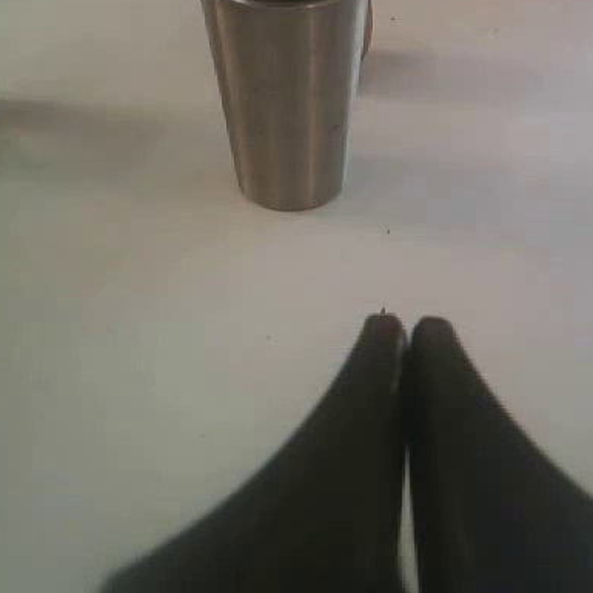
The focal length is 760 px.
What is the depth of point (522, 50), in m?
0.594
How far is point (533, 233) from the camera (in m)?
0.401
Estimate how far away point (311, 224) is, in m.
0.399
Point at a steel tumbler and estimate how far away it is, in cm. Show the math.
Pixel: (285, 71)
Edges: (219, 87), (367, 51)
Size in pixels = √((367 − 219)² + (87 − 51)²) = 152 px
Real size ≈ 7.4 cm
Distance from the camera = focal length × real size / size in pixels = 760 × 7.4 / 152 = 37.0 cm
